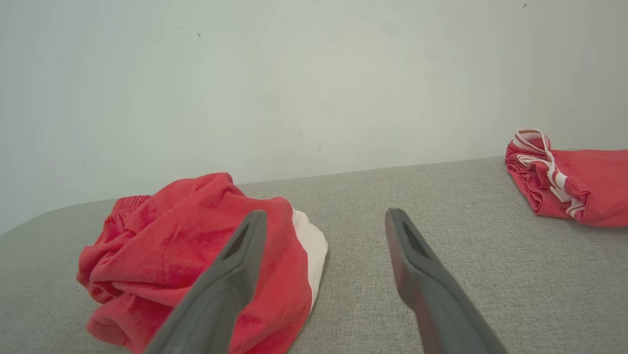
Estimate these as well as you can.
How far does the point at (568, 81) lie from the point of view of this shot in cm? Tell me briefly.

It's 51.0 cm away.

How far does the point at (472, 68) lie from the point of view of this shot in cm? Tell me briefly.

It's 53.4 cm away.

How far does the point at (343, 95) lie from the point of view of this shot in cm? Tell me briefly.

It's 59.3 cm away.

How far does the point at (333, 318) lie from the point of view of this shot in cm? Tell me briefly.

It's 21.3 cm away.

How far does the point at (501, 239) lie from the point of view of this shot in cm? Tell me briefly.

It's 25.0 cm away.

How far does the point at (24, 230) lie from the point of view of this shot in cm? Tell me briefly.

It's 51.7 cm away.

